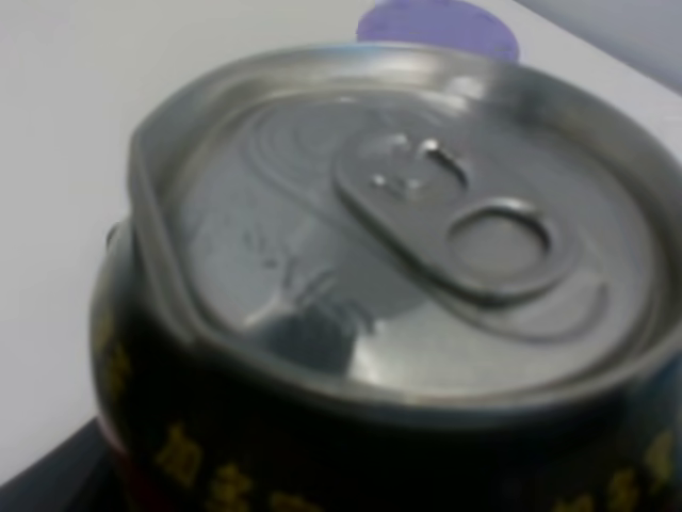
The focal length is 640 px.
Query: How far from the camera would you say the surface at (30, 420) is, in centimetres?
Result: roughly 21 cm
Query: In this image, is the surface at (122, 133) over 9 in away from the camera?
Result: yes
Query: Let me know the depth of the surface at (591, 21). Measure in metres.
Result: roughly 0.40 m
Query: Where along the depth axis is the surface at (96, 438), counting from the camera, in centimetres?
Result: roughly 9 cm
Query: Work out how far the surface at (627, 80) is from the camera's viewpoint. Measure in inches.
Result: roughly 15 in
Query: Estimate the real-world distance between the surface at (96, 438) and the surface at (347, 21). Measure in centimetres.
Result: roughly 35 cm
